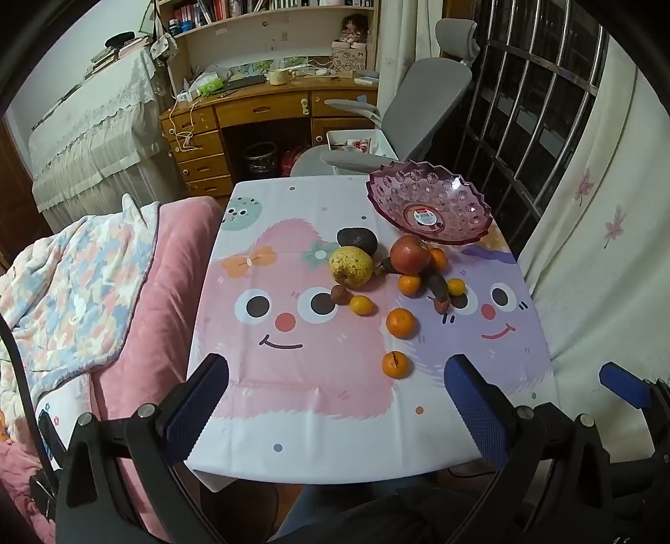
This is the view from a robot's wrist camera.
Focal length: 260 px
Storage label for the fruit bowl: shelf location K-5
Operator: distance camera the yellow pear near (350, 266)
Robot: Around 40.2 cm.
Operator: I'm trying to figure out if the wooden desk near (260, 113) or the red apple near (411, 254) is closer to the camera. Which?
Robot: The red apple.
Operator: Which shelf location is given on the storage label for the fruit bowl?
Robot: Shelf location K-5.
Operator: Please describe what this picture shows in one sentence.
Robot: The picture shows a room in which a table with a cartoon-patterned cloth holds assorted fruit and a pink bowl, with a bed to the left, a wooden desk and a grey chair behind, and black gripper parts in the foreground.
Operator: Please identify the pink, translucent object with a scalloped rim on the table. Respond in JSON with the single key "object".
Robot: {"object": "bowl"}
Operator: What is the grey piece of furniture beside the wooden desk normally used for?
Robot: It is normally used for sitting on, for example while working at a desk.
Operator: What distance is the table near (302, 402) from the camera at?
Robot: Around 34.7 cm.
